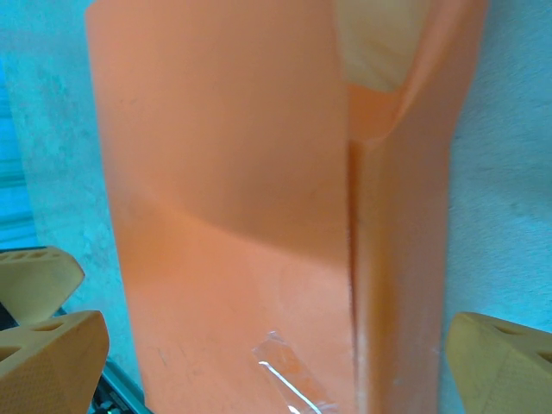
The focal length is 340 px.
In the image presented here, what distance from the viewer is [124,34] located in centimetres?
13.5

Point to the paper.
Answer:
[233,216]

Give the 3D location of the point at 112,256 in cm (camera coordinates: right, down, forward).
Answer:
(-18.0, 5.7, 37.6)

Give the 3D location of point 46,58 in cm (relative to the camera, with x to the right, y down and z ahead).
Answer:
(-25.9, -16.7, 38.3)

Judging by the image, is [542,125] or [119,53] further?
[119,53]

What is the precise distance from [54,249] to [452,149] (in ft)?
0.77

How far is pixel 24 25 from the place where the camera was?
0.40m

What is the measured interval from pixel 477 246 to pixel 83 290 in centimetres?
50.3

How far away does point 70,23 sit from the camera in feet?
1.06

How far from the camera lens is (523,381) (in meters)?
0.07

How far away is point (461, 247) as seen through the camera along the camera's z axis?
136 mm

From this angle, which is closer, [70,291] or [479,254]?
[479,254]

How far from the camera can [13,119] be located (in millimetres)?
527

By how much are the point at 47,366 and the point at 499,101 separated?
152mm

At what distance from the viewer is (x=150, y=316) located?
17.3 cm

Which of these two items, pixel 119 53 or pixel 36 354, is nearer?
pixel 36 354

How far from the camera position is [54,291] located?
0.21 metres

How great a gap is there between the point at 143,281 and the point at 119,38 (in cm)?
11.1
